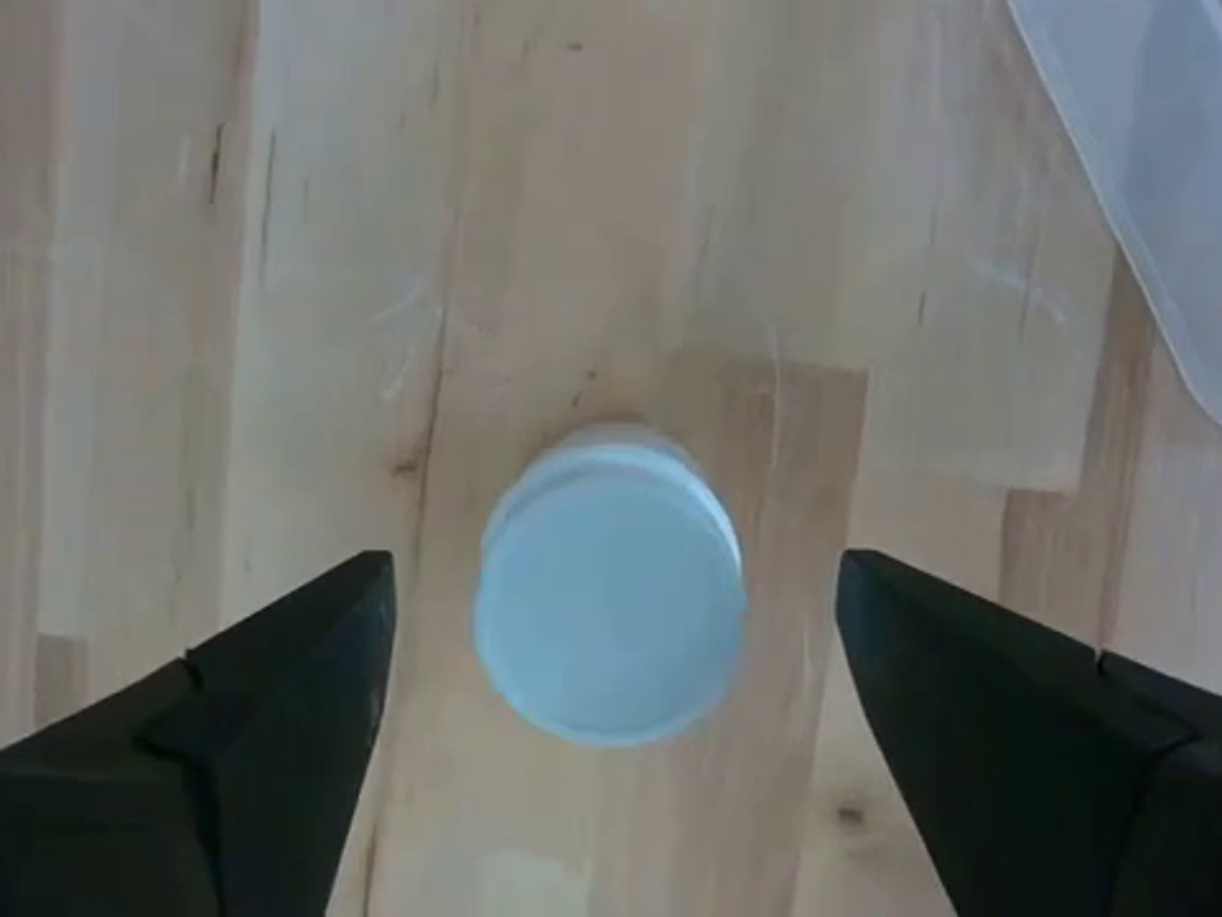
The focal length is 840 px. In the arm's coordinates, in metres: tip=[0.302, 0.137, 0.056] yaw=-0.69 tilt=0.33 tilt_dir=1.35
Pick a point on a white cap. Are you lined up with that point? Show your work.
White cap: at (609, 587)
Going straight down, the gripper lands at: (639, 598)
Error right in the picture ≈ -0.003 m
Error up in the picture ≈ 0.002 m
Picture right, in the arm's axes = (cos(yaw), sin(yaw)) = (cos(-0.69), sin(-0.69)) = (0.771, -0.637)
Picture up, in the arm's axes = (-sin(yaw), cos(yaw)) = (0.637, 0.771)
Move = error right · picture right + error up · picture up = -0.003 · (0.771, -0.637) + 0.002 · (0.637, 0.771) = (-0.001, 0.003) m
Goal = tip + move = (0.302, 0.137) + (-0.001, 0.003) = (0.301, 0.140) m
Length of the move = √((-0.001)² + 0.003²) = 0.003 m
Lined up (within 0.02 m)? 0.003 < 0.02, so yes
